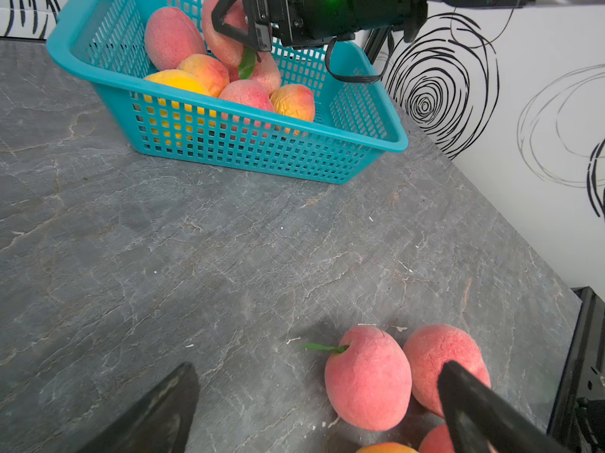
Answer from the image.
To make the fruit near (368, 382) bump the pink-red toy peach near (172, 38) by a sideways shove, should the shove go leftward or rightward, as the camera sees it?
Leftward

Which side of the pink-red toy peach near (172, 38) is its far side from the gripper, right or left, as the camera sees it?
Left

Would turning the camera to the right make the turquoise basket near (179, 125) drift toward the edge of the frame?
Yes

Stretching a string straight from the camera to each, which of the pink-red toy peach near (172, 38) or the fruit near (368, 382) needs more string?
The pink-red toy peach

